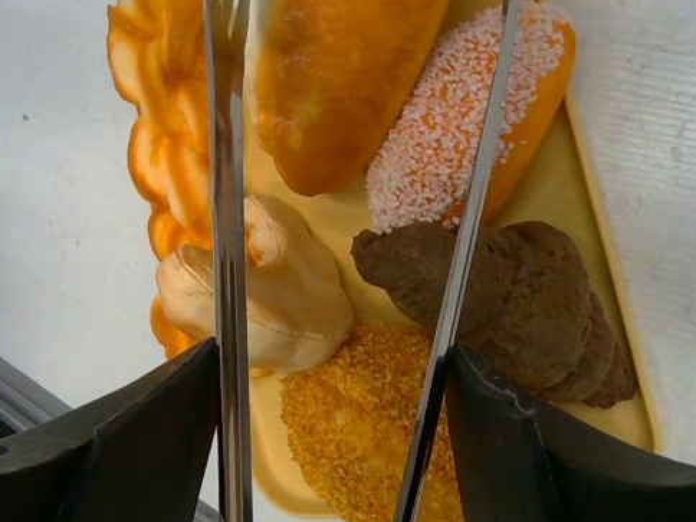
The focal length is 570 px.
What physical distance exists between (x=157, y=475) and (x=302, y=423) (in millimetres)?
158

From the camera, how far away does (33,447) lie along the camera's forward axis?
0.079 meters

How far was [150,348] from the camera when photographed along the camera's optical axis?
1.256 ft

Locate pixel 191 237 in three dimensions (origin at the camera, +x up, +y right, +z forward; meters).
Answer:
(0.012, -0.083, 0.303)

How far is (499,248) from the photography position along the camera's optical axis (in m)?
0.194

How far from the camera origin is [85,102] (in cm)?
39.0

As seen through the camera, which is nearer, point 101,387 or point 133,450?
point 133,450

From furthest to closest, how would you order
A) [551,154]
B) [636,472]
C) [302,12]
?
[551,154], [302,12], [636,472]

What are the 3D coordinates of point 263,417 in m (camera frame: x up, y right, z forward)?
(-0.093, -0.050, 0.331)

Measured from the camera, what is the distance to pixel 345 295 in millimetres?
270

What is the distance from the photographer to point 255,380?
33.0 cm

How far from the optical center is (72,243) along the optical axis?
1.365 feet

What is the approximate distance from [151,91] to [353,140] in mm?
147

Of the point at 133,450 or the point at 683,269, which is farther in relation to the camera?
the point at 683,269

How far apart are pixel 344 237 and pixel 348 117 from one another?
0.095m

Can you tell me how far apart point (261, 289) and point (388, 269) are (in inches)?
2.19

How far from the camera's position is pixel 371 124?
20.7 cm

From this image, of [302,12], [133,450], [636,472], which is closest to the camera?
[636,472]

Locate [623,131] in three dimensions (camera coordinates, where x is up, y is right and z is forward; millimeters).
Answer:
(51, 108, 222)

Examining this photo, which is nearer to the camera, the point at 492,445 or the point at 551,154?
the point at 492,445

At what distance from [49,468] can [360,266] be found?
0.135m

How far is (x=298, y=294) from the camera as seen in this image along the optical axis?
0.238m

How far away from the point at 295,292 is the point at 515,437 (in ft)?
0.531
